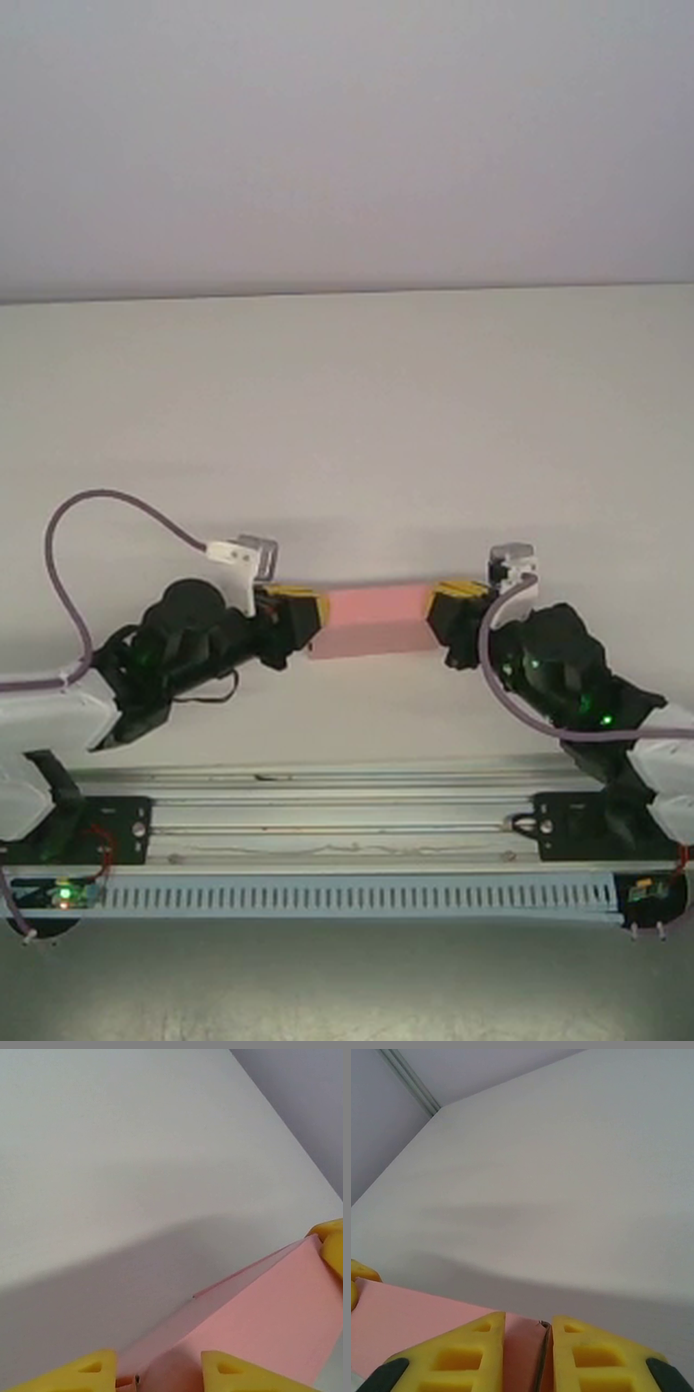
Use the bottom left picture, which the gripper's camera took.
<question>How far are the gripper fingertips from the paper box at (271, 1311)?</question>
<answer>1.7 in</answer>
